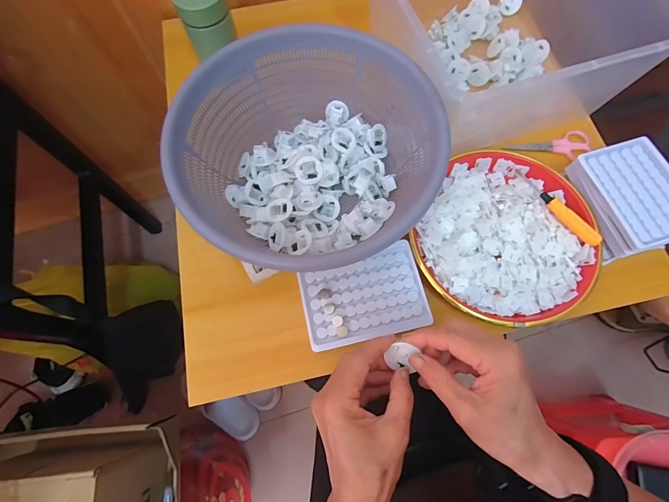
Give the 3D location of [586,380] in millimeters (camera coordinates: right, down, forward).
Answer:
(630, 323, 833)

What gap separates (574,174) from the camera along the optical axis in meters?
0.424

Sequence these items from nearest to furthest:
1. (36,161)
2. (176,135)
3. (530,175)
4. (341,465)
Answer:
1. (341,465)
2. (176,135)
3. (530,175)
4. (36,161)

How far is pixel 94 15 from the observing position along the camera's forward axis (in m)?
0.530

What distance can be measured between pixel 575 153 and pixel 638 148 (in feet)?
0.209

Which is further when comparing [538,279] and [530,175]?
[530,175]

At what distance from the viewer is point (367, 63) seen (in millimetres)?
396

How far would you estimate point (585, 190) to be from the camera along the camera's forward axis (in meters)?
0.412

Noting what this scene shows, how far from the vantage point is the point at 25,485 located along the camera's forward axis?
0.333 metres

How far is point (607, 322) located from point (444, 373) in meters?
0.861

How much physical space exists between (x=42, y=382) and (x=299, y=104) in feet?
2.873

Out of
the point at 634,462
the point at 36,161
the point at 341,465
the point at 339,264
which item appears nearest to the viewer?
the point at 341,465

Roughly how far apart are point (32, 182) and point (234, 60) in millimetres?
891

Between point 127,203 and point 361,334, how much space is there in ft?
2.447

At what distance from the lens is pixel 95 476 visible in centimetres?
33.7

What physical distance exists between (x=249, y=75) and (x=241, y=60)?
20mm

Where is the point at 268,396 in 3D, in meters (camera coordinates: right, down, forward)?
(-0.157, 0.346, 0.791)

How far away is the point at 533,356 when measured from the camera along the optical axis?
32.92 inches

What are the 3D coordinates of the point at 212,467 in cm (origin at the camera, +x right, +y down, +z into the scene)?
(-22.4, 39.7, 61.1)

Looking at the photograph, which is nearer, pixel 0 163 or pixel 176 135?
pixel 176 135

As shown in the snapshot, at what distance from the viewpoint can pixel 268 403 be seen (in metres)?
0.790

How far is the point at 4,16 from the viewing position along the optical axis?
507 millimetres
